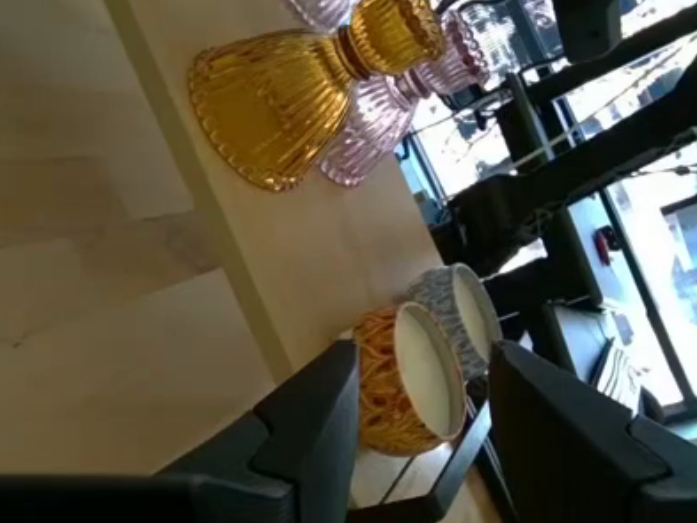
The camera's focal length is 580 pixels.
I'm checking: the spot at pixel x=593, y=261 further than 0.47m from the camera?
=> Yep.
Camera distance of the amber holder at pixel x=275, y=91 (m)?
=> About 0.235m.
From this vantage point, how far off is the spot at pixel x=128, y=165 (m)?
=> About 0.391m.
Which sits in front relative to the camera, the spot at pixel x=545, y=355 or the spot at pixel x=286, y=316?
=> The spot at pixel x=286, y=316.
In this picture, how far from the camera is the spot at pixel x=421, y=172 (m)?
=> About 3.113m.
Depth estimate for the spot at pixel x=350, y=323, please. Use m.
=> About 0.264m.
